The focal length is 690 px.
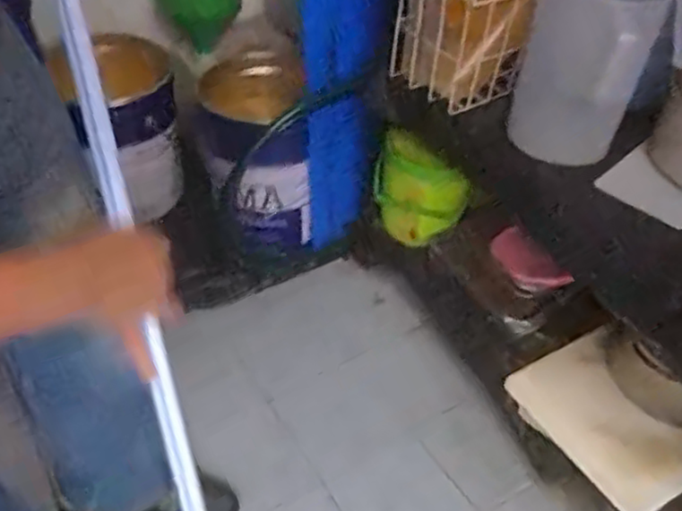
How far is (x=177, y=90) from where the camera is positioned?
63.63 inches

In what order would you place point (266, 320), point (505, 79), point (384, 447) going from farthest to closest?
point (266, 320)
point (384, 447)
point (505, 79)

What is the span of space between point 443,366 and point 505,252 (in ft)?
0.928

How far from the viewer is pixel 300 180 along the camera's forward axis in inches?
56.96

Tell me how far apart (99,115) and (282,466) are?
791mm

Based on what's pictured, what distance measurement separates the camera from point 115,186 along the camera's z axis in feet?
2.061

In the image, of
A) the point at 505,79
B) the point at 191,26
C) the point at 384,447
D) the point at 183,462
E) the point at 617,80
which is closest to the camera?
the point at 183,462

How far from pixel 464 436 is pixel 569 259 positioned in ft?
1.282

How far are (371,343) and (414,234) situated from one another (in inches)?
9.58

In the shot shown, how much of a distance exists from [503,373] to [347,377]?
0.305m

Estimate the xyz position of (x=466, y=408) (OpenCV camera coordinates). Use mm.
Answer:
(241, 295, 1321)

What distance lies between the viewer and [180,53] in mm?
1617

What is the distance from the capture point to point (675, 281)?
3.091 feet

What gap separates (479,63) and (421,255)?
439mm

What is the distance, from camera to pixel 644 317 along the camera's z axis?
3.311 feet

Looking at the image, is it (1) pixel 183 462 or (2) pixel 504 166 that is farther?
(2) pixel 504 166

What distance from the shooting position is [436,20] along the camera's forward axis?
1.074m

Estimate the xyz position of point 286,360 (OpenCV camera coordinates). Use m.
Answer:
(-0.109, 0.209, 1.371)

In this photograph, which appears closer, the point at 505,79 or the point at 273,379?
the point at 505,79

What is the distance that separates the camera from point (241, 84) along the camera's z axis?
161.9 cm

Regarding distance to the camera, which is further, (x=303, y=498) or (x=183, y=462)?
(x=303, y=498)

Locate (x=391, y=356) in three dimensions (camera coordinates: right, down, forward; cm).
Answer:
(10.3, 20.8, 140.9)

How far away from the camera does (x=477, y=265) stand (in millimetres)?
1330
